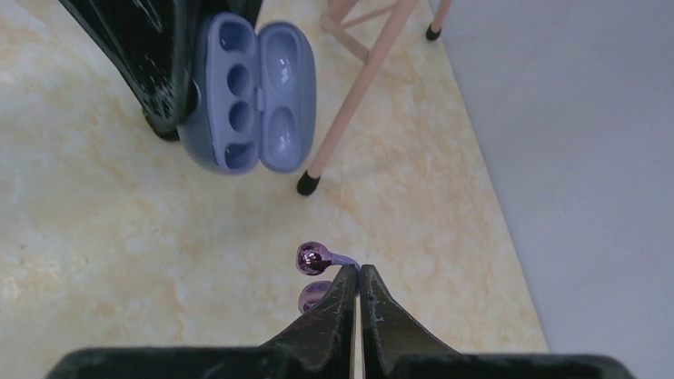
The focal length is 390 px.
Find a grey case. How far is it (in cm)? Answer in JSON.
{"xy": [250, 123], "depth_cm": 16.5}
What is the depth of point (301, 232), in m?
0.411
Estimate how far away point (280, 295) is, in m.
0.390
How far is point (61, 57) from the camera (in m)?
0.322
